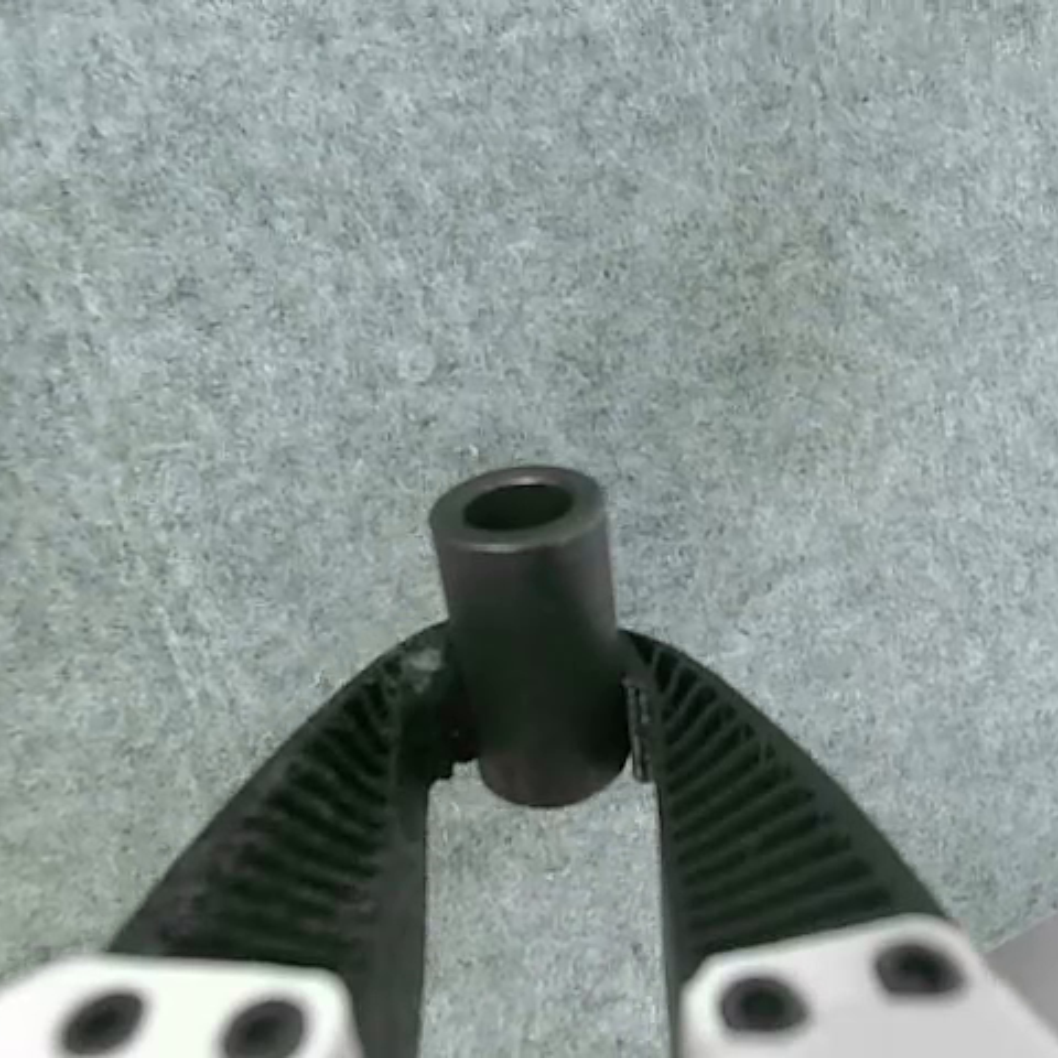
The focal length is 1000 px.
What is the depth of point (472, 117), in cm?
26.6
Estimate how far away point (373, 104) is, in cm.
25.7
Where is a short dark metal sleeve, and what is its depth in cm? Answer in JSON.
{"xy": [532, 574], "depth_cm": 11.3}
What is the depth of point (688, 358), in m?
0.287
